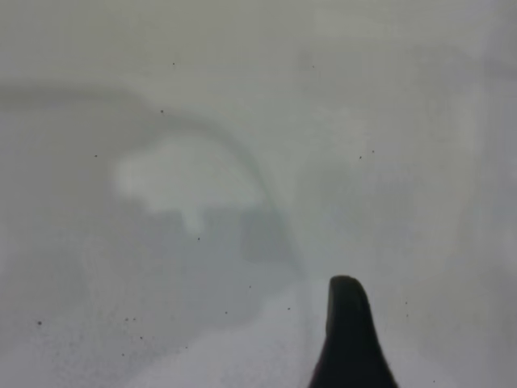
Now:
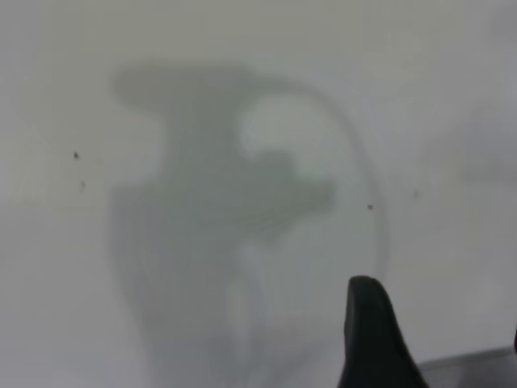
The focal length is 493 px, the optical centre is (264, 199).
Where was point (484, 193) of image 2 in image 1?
[399, 342]
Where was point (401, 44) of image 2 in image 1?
[284, 150]
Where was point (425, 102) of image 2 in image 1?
[320, 228]
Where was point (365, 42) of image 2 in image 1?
[234, 147]
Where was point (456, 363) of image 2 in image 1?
out of view
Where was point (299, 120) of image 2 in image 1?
[135, 270]
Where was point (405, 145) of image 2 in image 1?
[297, 290]
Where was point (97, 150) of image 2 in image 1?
out of view
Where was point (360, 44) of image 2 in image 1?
[227, 151]
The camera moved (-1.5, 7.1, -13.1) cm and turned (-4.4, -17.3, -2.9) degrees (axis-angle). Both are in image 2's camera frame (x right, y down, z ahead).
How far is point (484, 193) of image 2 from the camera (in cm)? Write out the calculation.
Same point in image 1: (399, 342)
Lens distortion: small
Without the rotation = (399, 342) rotated by (4.4, 17.3, 2.9) degrees = (566, 330)
Parallax in y = 330 - 193 = 137 px
Pixels from centre = 330 - 199 = 131 px
Depth = (focal length * move down - pixels from centre * move ahead) / parallax = (493 * 7.1 - 131 * (-13.1)) / 137 = (3500.3 - (-1716.1)) / 137 = 5216.4 / 137 = 38.1 cm
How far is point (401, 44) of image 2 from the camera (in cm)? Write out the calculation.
Same point in image 1: (284, 150)
Lens distortion: small
Without the rotation = (284, 150) rotated by (4.4, 17.3, 2.9) degrees = (445, 112)
Parallax in y = 112 - 44 = 68 px
Pixels from centre = 112 - 199 = -87 px
Depth = (focal length * move down - pixels from centre * move ahead) / parallax = (493 * 7.1 - (-87) * (-13.1)) / 68 = (3500.3 - 1139.7) / 68 = 2360.6 / 68 = 34.7 cm
